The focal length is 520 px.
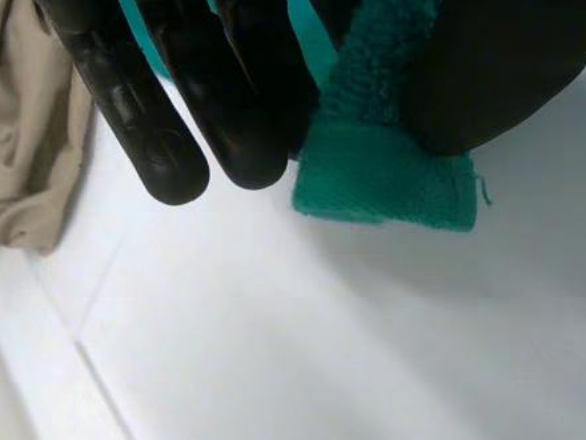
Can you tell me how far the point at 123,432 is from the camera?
30.2 cm

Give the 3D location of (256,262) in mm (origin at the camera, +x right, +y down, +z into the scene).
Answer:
(-17, 20, 252)

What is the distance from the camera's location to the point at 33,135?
0.34 meters

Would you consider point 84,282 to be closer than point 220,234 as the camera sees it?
No

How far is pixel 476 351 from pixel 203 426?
14.4 centimetres

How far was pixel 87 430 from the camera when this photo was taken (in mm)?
319

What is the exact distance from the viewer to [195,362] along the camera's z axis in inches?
10.65

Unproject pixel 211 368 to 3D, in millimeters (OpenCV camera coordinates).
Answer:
(-40, 73, 264)

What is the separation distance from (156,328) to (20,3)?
9.97 inches

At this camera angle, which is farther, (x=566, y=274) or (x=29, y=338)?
(x=29, y=338)

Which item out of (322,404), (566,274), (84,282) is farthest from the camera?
(84,282)

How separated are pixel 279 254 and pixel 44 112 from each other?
0.21 metres

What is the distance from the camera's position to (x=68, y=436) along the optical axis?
32.7 cm

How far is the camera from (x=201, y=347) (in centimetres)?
26.8

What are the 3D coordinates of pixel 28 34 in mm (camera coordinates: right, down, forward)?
(-178, -125, 349)

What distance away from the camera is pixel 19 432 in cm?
36.2

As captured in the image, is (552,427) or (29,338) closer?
(552,427)

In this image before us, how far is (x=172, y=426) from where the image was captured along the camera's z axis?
0.904 feet

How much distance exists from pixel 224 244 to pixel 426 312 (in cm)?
10.9

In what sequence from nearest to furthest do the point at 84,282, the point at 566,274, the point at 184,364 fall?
the point at 566,274
the point at 184,364
the point at 84,282

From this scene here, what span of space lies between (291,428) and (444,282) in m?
0.10

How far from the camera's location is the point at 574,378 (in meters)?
0.17

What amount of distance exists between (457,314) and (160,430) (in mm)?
172
